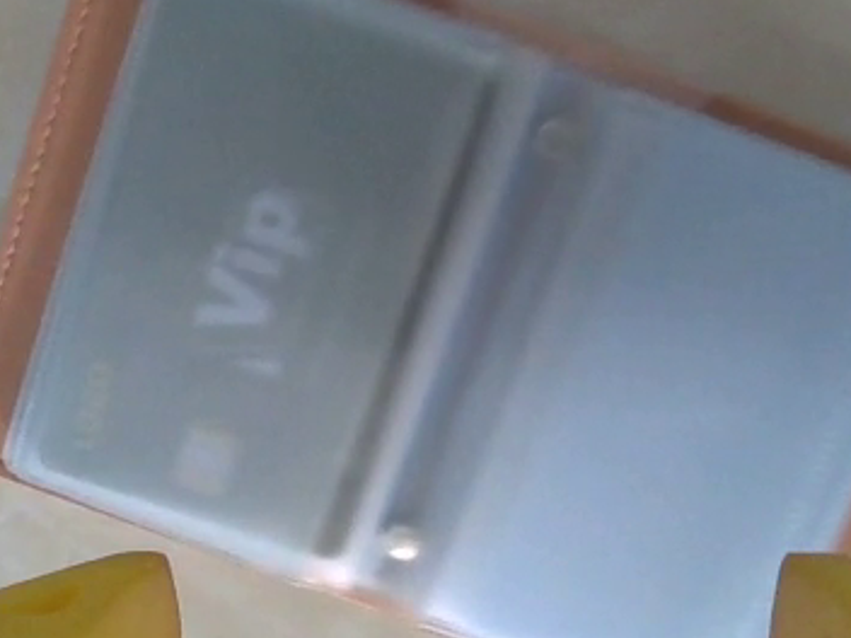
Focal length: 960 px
Q: remaining fingertip advance to the card holder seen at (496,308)?
A: Approximately 6.4 cm.
Q: The card holder, left or right of the fingertips, and how much?
A: Estimate: 0.4 cm to the right.
